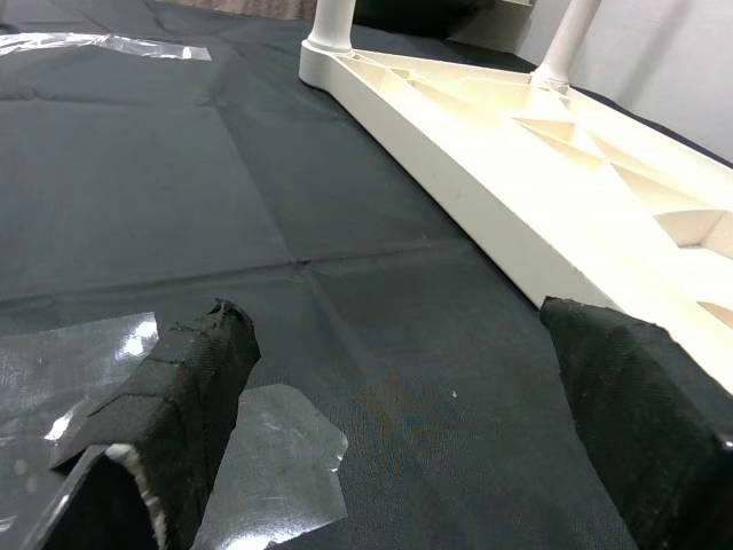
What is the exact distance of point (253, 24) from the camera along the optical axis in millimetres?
610

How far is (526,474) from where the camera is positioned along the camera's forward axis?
16.0 centimetres

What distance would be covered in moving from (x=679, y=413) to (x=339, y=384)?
121 mm

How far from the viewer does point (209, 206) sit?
24.0cm

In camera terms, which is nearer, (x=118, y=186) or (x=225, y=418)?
(x=225, y=418)

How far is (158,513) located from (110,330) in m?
0.120

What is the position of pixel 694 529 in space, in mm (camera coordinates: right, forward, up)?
(43, 62, -34)

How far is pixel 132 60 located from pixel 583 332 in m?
0.426

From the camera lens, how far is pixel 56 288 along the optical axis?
0.568ft

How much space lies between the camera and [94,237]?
200 millimetres

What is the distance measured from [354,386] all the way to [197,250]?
97 millimetres

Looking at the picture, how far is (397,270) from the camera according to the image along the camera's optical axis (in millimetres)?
237

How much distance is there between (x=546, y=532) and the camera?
14.4 cm

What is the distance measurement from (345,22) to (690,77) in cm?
52.4

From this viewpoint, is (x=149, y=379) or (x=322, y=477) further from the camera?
(x=322, y=477)

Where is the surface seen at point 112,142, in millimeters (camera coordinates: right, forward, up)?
(-149, 267, 76)

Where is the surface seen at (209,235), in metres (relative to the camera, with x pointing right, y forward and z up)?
(-0.077, 0.222, 0.018)

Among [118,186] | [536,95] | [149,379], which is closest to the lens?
[149,379]

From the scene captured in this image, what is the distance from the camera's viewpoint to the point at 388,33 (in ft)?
2.567

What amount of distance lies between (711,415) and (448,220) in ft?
0.786

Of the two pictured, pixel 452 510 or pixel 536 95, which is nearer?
pixel 452 510

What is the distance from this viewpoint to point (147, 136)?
0.283 meters

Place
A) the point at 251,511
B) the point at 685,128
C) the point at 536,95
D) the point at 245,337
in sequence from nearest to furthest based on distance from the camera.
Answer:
1. the point at 245,337
2. the point at 251,511
3. the point at 536,95
4. the point at 685,128
